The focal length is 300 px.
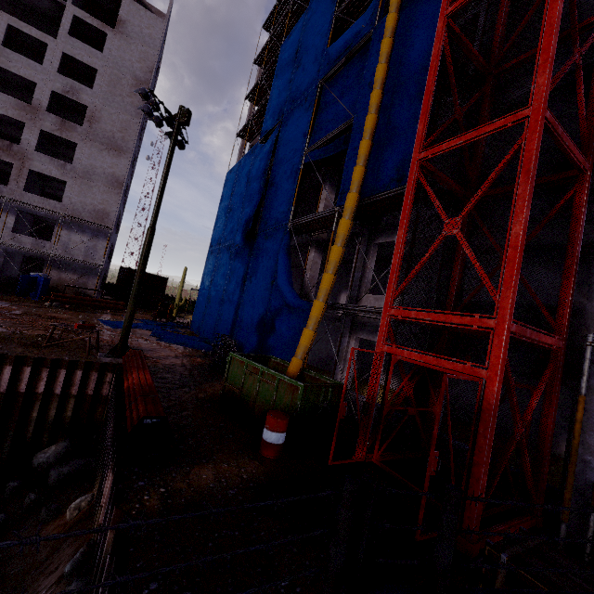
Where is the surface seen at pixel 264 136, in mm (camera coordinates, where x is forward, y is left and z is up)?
(22391, 2484, 12070)

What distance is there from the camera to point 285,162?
17.6 meters

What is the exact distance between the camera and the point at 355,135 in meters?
12.1

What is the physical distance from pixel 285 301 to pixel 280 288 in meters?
0.64

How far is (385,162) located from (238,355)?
27.0 feet

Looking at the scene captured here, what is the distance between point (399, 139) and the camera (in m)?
9.85

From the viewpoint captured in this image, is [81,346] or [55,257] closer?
[81,346]

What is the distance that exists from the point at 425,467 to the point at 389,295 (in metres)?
4.31

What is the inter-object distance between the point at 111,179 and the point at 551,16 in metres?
36.1

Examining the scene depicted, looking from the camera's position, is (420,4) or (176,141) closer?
(420,4)

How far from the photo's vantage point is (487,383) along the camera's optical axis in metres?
5.10

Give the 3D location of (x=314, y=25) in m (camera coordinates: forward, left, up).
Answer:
(18.44, -1.07, 16.85)

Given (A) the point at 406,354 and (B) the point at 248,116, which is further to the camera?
(B) the point at 248,116

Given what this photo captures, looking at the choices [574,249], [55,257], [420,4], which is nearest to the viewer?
[574,249]

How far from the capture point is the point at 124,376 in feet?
30.3

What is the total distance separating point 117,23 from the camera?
3103 centimetres

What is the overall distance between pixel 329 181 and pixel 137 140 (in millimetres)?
30083

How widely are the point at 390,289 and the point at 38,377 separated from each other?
1244cm

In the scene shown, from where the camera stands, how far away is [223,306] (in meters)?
21.6

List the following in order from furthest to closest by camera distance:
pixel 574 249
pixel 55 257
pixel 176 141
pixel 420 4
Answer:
pixel 55 257
pixel 176 141
pixel 420 4
pixel 574 249

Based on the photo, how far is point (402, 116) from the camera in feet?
32.8

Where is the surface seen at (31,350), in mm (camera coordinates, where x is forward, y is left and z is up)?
(11422, 10226, -2052)

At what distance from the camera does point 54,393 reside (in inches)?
428
